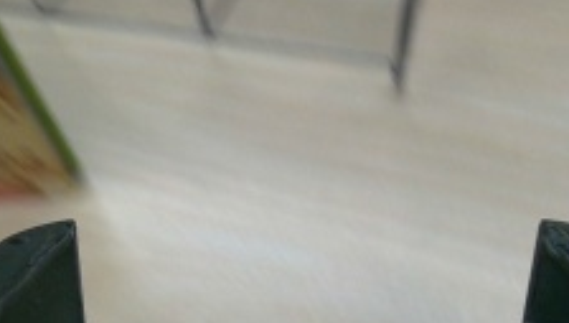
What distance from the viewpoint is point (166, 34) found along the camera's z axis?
0.769ft

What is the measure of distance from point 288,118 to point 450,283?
81 millimetres

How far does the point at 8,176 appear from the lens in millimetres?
175

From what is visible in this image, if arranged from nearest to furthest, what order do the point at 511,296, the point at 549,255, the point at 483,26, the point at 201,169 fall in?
the point at 549,255, the point at 511,296, the point at 201,169, the point at 483,26

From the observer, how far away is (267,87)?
21.2 cm

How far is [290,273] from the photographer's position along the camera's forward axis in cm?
16.2

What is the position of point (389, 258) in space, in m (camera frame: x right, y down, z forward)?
(0.031, 0.029, 0.165)

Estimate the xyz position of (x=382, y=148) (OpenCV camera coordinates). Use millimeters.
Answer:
(33, -4, 191)

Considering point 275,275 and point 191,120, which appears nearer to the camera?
point 275,275

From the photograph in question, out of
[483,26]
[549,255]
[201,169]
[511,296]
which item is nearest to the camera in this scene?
[549,255]

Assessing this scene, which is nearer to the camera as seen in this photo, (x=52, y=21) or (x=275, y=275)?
(x=275, y=275)

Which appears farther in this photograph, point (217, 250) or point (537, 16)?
point (537, 16)

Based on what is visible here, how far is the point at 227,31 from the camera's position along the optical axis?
23.4cm

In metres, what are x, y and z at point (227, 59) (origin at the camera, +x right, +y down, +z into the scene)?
(-0.023, -0.040, 0.222)

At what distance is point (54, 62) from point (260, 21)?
8.6 centimetres

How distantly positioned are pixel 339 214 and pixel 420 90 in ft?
0.207

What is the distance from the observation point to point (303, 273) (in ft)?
0.532

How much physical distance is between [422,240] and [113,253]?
0.095 meters

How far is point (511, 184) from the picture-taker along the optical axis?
0.180 metres

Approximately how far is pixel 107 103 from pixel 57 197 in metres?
0.045

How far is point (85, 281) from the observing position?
0.162m

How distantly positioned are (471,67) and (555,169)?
0.052 meters

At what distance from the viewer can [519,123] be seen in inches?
7.72
